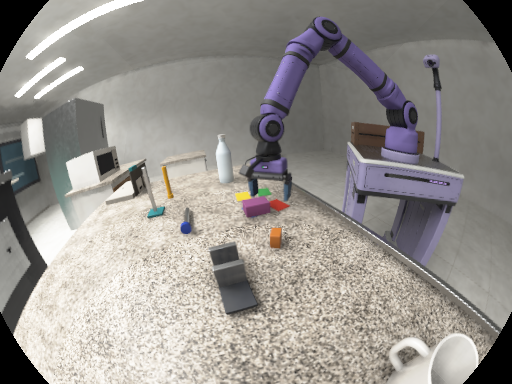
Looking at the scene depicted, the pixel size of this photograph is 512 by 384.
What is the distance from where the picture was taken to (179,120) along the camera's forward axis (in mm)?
4312

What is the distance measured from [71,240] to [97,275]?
0.331 meters

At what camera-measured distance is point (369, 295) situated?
0.199 meters

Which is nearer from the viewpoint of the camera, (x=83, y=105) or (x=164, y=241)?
(x=164, y=241)

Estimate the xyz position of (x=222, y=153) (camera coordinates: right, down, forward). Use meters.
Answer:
(-0.144, -0.166, 0.710)

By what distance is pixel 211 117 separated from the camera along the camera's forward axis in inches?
181.36

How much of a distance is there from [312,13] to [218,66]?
10.379 feet

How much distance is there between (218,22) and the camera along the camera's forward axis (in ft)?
7.147

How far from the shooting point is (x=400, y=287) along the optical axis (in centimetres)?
18.8

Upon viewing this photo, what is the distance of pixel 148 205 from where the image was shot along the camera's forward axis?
0.600m

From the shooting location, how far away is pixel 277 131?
404 mm

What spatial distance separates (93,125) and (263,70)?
4959 mm

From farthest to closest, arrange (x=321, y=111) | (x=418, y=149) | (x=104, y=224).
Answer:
(x=321, y=111), (x=418, y=149), (x=104, y=224)

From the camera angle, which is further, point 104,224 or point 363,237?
point 104,224

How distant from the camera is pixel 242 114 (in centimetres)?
488.0

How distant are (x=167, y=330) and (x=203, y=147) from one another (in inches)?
201.92

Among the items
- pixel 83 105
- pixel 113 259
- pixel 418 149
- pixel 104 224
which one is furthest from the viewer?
pixel 83 105

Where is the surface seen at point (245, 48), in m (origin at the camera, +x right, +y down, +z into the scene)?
(-0.301, -4.113, 3.654)

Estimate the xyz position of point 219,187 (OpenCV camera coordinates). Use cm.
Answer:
(-15.8, -1.9, 72.5)

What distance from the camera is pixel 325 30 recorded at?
318 millimetres

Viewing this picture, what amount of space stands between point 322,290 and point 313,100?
665.7 cm

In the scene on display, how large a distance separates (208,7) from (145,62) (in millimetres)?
2732

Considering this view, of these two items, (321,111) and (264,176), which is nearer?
(264,176)
